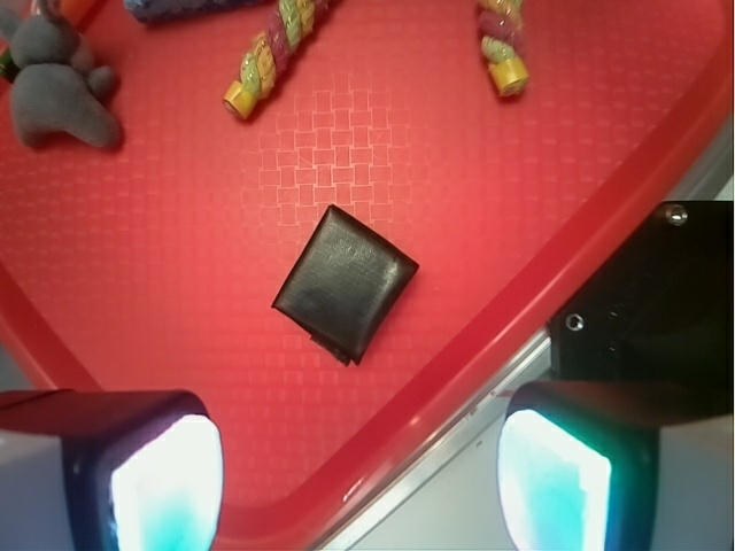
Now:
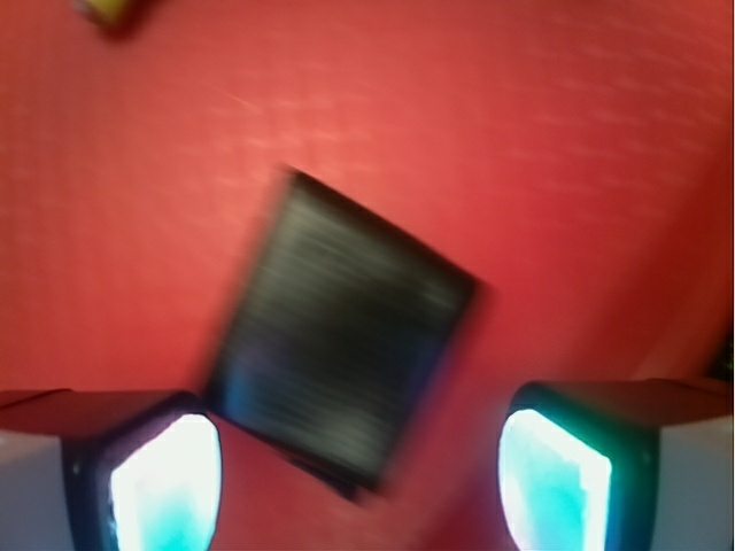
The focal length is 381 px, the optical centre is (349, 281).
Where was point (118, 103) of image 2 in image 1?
[246, 158]
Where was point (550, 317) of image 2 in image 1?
[469, 291]
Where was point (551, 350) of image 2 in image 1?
[469, 310]
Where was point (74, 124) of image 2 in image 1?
[220, 166]
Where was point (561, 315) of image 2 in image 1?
[475, 291]
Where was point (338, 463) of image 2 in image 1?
[342, 343]
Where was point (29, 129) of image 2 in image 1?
[194, 166]
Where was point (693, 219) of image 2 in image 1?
[567, 242]
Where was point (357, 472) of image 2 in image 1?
[350, 348]
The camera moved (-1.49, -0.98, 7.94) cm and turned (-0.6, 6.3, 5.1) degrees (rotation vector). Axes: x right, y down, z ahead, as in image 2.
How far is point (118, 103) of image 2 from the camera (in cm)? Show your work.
In image 1: (246, 158)
Lens distortion: too large to triangulate
Depth by eye ≈ 9.0 cm
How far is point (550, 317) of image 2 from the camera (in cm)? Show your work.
In image 1: (469, 291)
Lens distortion: small
Without the rotation = (469, 291) rotated by (0.6, -6.3, -5.1) degrees = (425, 278)
Shift in x = 425 − 550 = -125 px
Pixels from centre = 425 − 349 = 76 px
Depth = (focal length × move right − pixels from centre × move ahead) ÷ shift = (381 × (-1.49) − 76 × 7.94) ÷ (-125) = (-567.69 − 603.44) ÷ (-125) = -1171.13 ÷ (-125) = 9.4 cm
